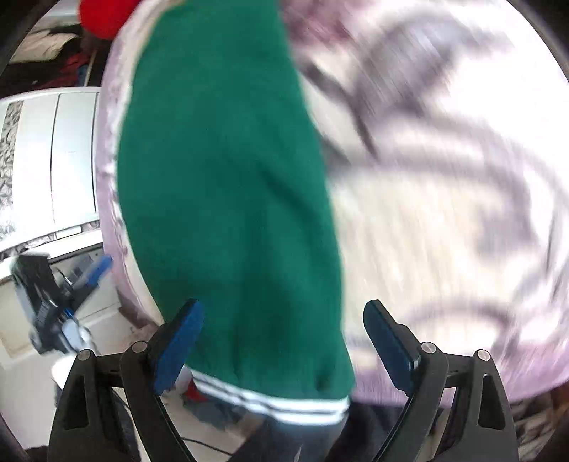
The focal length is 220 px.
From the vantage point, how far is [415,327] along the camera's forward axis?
17.7 centimetres

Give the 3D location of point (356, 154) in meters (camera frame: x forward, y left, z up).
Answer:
(0.171, -0.066, 0.074)

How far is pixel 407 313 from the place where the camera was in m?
0.180

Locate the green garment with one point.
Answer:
(227,171)

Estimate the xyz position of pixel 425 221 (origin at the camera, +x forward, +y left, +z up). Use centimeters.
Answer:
(15.7, -12.3, 1.6)

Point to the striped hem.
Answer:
(281, 405)

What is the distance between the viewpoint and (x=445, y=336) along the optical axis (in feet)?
0.532

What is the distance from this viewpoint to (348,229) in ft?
0.628

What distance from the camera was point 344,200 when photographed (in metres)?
0.186

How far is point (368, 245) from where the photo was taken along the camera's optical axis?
187 mm

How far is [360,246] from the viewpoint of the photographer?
7.48 inches

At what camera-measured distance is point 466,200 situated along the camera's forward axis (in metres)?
0.131
